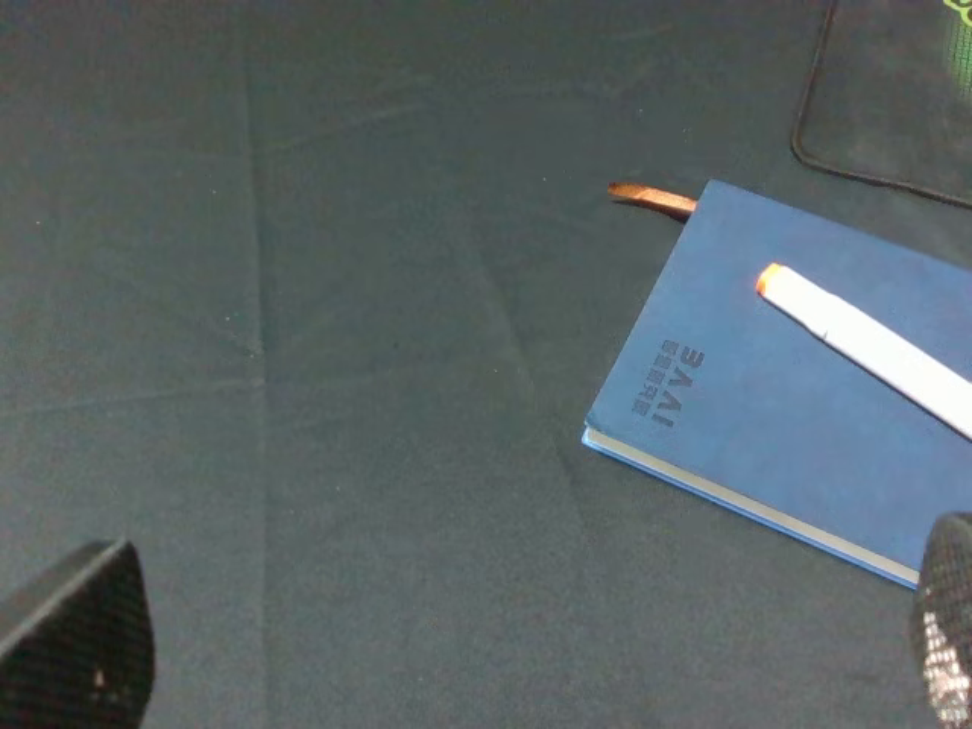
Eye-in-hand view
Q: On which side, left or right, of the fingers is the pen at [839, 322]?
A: Right, as far as I can tell.
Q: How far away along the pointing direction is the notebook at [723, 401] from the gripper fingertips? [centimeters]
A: Around 24 cm to go.
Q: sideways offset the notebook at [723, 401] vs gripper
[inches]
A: It's 4 in right.
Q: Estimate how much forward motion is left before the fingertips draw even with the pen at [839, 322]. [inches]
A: 10 in in the pointing direction.
